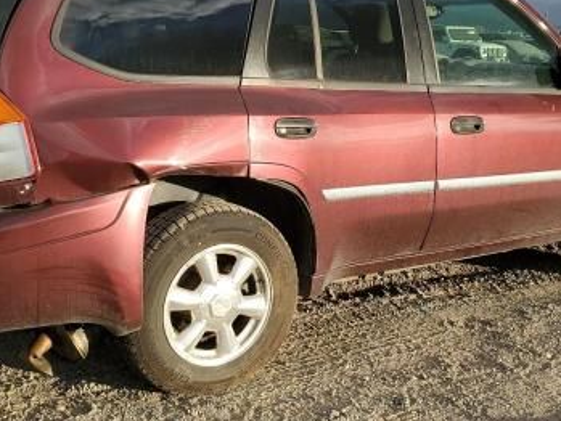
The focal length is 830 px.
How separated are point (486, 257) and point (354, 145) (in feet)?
7.43

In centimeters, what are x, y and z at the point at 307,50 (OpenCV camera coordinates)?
(12, -70, 358)

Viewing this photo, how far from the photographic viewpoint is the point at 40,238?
2.90 m

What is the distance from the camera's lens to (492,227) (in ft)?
13.8

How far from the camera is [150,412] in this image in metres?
3.25

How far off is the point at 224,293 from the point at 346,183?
0.72 m

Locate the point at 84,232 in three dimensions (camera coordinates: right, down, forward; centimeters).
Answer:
(-70, 8, 295)

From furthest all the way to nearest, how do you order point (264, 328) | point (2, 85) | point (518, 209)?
point (518, 209)
point (264, 328)
point (2, 85)

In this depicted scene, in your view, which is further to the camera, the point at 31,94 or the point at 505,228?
the point at 505,228

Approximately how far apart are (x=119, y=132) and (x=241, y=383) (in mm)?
1190

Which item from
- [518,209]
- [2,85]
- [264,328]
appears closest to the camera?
[2,85]

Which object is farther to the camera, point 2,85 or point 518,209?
point 518,209

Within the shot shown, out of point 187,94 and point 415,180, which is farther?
point 415,180

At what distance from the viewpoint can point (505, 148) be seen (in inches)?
161

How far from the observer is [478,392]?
343 cm

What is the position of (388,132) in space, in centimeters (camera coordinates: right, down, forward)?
(48, -35, 366)

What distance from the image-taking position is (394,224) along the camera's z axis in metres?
3.79

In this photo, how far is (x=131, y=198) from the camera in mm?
3012

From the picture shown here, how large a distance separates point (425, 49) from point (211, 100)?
1.24 metres

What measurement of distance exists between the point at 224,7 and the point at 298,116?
54 centimetres

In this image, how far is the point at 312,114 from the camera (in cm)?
344

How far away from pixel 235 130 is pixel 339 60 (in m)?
0.72

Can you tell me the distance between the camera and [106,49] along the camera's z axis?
311 cm
